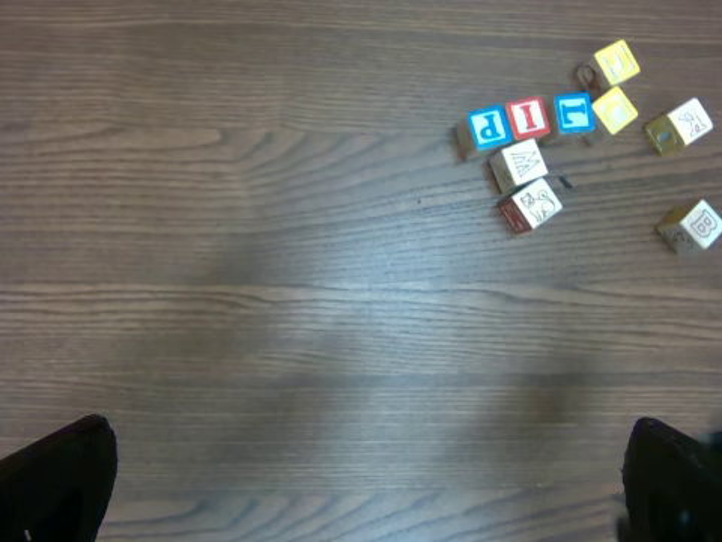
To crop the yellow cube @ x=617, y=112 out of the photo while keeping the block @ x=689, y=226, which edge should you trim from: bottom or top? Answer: Top
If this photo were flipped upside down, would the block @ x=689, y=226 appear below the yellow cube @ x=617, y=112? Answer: No
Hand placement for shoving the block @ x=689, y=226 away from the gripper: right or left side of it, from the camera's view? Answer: Left
